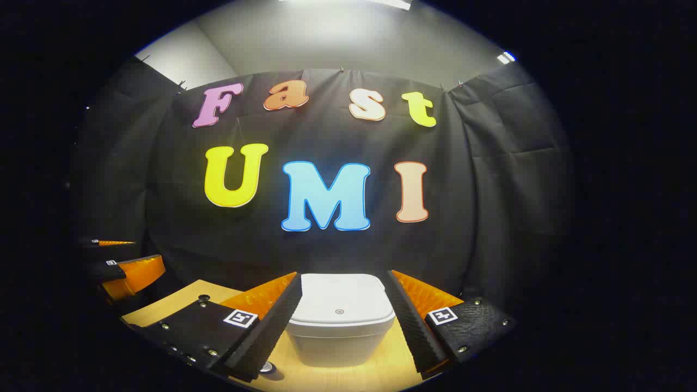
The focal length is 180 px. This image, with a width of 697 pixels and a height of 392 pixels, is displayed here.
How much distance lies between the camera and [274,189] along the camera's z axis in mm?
610

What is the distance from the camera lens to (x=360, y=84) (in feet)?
2.149

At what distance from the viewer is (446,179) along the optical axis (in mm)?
690

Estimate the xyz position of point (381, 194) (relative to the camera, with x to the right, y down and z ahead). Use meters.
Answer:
(0.143, -0.025, 0.664)

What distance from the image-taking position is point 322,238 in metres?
0.633

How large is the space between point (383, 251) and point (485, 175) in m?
0.674

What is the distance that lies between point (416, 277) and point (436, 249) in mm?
179

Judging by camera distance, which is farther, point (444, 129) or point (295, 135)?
point (444, 129)

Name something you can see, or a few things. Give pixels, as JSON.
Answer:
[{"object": "bin", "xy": [340, 318]}]

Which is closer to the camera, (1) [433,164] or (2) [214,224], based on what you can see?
(2) [214,224]

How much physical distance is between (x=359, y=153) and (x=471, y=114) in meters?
0.753

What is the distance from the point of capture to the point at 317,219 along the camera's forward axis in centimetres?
62.8

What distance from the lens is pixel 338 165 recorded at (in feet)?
2.097

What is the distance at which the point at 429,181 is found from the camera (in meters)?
0.688

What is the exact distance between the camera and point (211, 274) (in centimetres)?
55.6

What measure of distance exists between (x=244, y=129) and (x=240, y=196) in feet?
1.039

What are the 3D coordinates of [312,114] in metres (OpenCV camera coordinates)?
(-0.130, -0.398, 0.624)

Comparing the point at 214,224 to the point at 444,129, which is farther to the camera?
the point at 444,129
